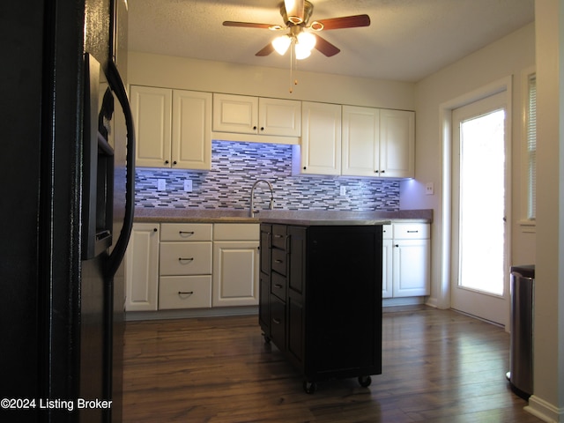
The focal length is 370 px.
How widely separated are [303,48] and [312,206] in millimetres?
1941

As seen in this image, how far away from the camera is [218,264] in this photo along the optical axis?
3.33m

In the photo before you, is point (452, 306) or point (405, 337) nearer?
point (405, 337)

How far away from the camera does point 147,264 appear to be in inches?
125

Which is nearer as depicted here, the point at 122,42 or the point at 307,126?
the point at 122,42

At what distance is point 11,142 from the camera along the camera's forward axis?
1.77ft

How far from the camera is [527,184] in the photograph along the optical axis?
2805 mm

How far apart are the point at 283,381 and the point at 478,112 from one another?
293cm

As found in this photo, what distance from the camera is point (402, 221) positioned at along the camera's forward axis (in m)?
3.75

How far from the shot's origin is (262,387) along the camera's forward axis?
1.94 metres

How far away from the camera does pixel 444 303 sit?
12.2 feet

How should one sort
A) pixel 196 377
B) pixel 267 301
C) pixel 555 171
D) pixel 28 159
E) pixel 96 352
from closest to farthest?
1. pixel 28 159
2. pixel 96 352
3. pixel 555 171
4. pixel 196 377
5. pixel 267 301

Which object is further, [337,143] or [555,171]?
[337,143]

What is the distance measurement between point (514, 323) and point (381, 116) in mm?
2702

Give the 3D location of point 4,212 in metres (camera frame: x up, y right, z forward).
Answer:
(0.00, -0.40, 0.54)

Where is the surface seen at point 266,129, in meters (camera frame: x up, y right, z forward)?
(0.84, -0.16, 3.76)

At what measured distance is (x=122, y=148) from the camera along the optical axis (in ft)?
3.22

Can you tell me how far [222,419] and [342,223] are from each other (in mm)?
1057

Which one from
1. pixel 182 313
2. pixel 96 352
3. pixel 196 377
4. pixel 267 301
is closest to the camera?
pixel 96 352

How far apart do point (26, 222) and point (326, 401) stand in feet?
5.42

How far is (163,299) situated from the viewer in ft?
10.5

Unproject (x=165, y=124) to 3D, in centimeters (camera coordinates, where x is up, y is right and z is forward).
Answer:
(82, -111, 351)

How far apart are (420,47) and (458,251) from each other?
6.44 feet
